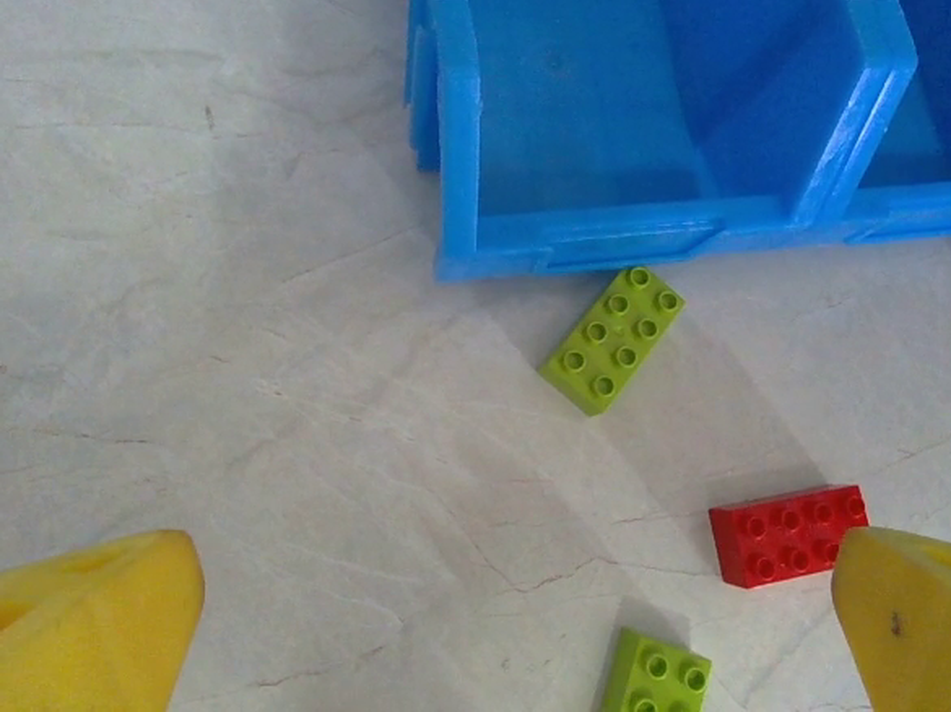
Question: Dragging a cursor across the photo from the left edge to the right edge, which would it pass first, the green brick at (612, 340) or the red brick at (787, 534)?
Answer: the green brick

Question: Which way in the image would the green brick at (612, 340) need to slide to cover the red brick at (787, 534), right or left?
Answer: right

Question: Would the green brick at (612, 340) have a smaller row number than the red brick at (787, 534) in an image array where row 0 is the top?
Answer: yes

